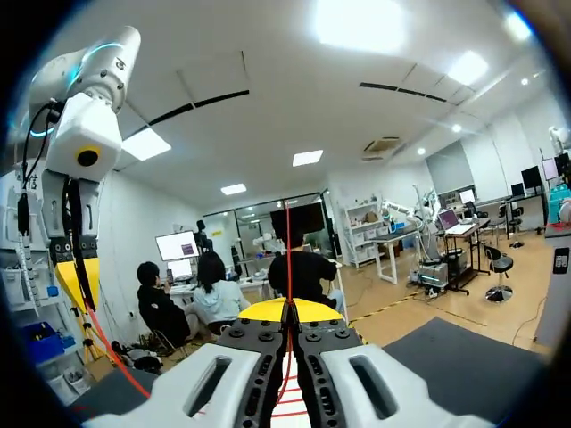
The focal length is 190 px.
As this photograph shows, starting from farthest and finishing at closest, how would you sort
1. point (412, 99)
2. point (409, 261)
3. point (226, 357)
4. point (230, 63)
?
point (409, 261) → point (412, 99) → point (230, 63) → point (226, 357)

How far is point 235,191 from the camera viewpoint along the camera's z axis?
15.967 feet

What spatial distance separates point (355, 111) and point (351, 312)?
108.20 inches

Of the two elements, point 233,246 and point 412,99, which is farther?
point 233,246

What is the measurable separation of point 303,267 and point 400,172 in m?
4.885

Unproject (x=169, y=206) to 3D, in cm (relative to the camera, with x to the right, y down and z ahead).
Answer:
(-284.3, -27.2, 379.4)

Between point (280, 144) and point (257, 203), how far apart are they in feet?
8.681

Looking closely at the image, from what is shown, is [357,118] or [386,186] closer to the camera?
[357,118]

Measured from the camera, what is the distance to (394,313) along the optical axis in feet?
5.621

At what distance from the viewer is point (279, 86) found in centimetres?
160.1

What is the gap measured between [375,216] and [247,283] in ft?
12.488

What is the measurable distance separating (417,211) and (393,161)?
8.428 ft

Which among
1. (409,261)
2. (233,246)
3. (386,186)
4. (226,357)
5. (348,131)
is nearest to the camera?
(226,357)

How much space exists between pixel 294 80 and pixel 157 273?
233.2 centimetres

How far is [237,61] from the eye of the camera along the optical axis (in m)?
1.142

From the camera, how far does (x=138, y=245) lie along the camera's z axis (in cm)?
240.9

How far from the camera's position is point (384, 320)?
1.649m

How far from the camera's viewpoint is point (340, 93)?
5.996 feet

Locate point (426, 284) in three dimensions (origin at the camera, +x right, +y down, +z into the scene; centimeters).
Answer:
(185.3, 90.9, 193.9)

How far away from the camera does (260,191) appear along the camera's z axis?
5470mm

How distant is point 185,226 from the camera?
4432 mm

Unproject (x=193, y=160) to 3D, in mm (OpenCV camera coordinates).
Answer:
(-1616, -964, 2732)
